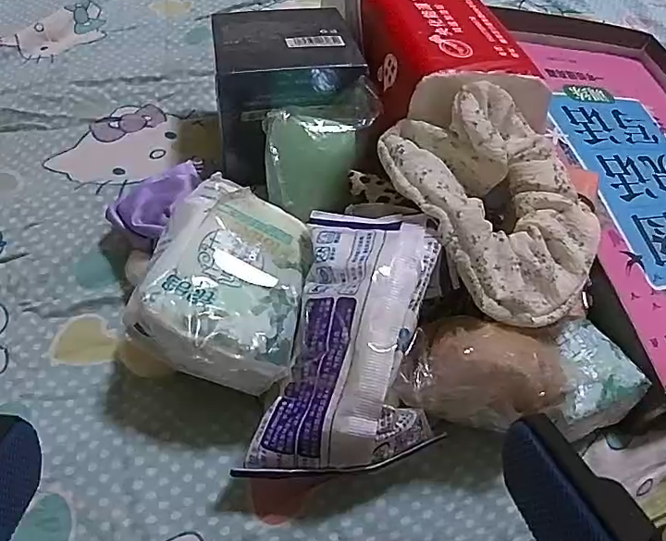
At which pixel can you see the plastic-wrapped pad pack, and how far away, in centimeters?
(354, 340), 18.5 centimeters

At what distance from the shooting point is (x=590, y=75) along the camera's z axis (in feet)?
1.333

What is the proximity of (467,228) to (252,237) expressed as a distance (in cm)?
7.9

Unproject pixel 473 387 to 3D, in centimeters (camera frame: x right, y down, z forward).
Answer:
(4.9, 4.0, 19.2)

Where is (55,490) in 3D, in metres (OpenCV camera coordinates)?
(-0.102, 0.083, 0.183)

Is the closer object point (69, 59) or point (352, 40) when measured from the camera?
point (352, 40)

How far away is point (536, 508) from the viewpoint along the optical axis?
0.329 feet

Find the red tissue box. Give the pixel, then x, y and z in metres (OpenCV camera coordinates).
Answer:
[420, 29], at (0.044, -0.115, 0.253)

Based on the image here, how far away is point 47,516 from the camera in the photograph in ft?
0.581

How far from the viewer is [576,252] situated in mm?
215

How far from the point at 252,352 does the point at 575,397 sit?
129 millimetres

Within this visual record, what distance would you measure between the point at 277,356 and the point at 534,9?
452 mm

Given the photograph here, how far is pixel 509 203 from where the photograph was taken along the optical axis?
0.235 m

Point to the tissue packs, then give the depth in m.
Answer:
(215, 294), 0.189 m

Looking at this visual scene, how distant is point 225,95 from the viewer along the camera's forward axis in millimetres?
259

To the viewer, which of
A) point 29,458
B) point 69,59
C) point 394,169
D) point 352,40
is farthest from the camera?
point 69,59

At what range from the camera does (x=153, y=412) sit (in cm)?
21.1

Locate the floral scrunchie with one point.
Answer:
(493, 214)

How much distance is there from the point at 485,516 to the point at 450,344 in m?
0.078

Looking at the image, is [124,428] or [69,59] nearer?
[124,428]

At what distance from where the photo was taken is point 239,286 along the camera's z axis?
195 mm
